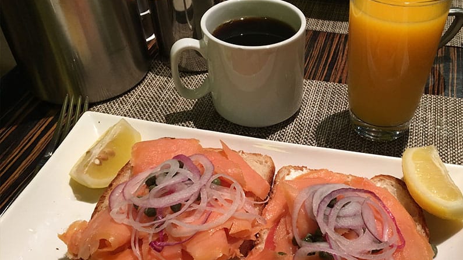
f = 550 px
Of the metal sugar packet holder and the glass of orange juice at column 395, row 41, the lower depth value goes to the glass of orange juice.
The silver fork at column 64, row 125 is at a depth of 427 mm.
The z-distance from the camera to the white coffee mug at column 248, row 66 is 400 mm.
